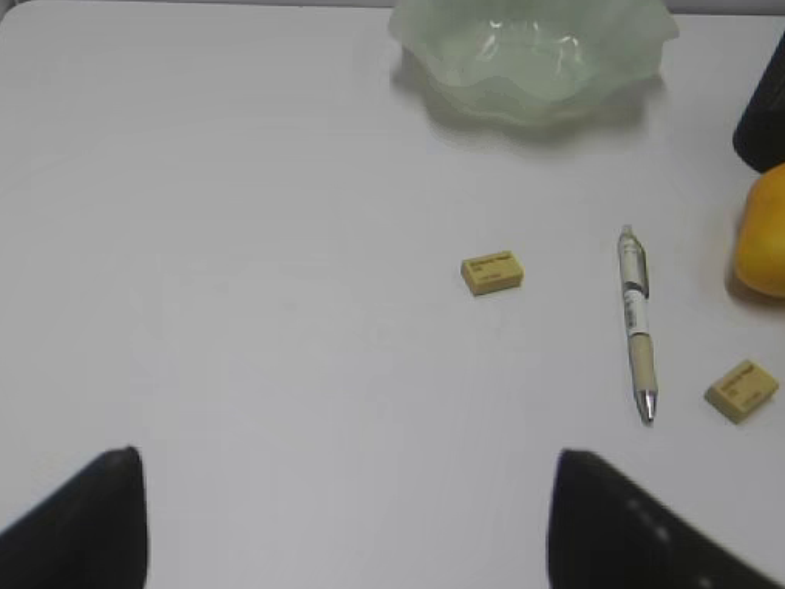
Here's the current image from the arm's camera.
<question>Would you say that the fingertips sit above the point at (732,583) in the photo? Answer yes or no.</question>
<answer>yes</answer>
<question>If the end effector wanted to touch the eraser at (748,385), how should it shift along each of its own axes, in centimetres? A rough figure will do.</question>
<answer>right: 22 centimetres, down: 11 centimetres, forward: 26 centimetres</answer>
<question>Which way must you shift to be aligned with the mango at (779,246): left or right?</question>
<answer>right</answer>
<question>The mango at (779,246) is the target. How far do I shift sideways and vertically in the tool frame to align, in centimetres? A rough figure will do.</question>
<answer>right: 25 centimetres, down: 5 centimetres</answer>
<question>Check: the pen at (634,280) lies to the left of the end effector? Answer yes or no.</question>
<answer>no</answer>
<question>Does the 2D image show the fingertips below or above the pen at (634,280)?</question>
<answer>below</answer>
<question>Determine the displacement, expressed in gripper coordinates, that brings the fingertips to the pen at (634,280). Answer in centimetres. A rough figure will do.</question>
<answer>right: 18 centimetres, down: 8 centimetres, forward: 33 centimetres</answer>
